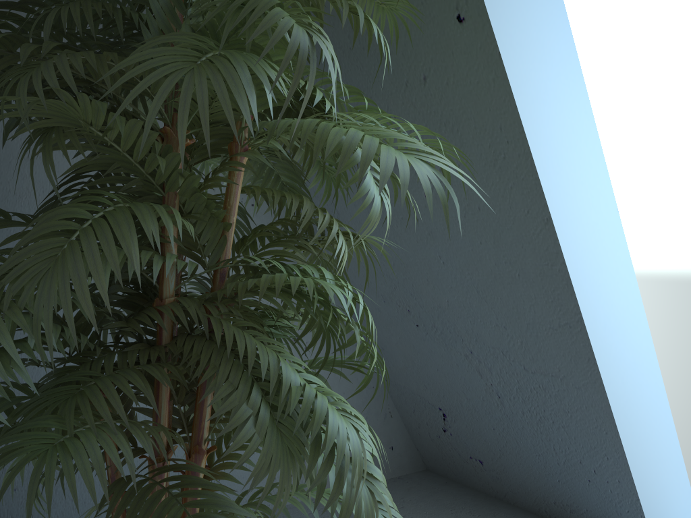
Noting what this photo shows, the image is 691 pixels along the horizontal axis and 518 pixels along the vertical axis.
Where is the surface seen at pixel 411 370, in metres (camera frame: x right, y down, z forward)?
(0.28, 0.47, 2.54)

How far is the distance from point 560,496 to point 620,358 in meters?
0.75

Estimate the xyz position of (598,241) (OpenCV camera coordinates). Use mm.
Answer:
(738, -52, 1749)

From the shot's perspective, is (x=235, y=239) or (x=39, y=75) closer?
(x=39, y=75)

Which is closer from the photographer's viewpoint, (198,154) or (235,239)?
(198,154)

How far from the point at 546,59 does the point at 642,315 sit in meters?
0.94

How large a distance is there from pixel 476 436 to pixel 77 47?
2.12 meters

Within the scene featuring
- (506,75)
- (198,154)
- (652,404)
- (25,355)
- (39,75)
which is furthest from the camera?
(652,404)

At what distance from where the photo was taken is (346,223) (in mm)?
2236

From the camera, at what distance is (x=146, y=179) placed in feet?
2.92

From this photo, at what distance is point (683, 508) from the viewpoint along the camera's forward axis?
225 centimetres

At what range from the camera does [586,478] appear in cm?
214

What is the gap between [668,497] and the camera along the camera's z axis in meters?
2.16

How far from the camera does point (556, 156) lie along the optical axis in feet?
5.20

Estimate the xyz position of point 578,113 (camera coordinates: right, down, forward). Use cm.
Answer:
(64, -40, 165)

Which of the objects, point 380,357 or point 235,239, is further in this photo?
point 235,239

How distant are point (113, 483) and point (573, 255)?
130 centimetres

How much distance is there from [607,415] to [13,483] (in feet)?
5.35

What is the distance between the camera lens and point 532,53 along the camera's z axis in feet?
4.90

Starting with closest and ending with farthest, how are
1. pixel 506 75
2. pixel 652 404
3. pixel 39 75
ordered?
pixel 39 75, pixel 506 75, pixel 652 404

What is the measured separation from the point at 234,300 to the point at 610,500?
5.87ft

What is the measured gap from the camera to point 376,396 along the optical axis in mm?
2747

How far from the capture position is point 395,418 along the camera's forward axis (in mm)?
2836
